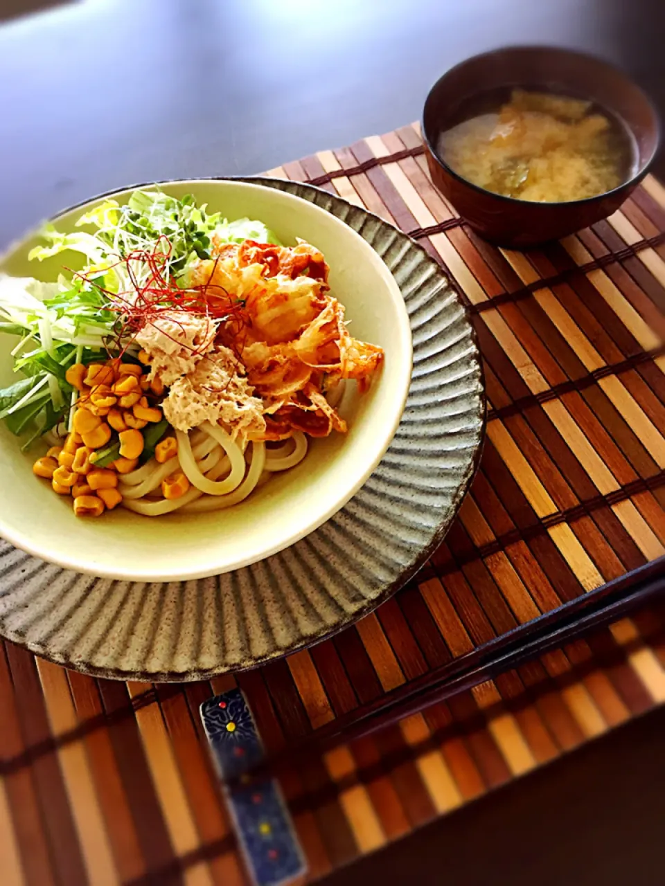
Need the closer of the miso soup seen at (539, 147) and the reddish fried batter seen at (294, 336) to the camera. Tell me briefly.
The reddish fried batter, it seems.
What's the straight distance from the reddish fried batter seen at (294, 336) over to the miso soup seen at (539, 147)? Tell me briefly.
roughly 20.1 centimeters
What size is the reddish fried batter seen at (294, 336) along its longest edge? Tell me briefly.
It's about 8.2 centimeters long.
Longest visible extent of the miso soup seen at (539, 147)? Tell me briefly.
Maybe 10.3 centimeters.
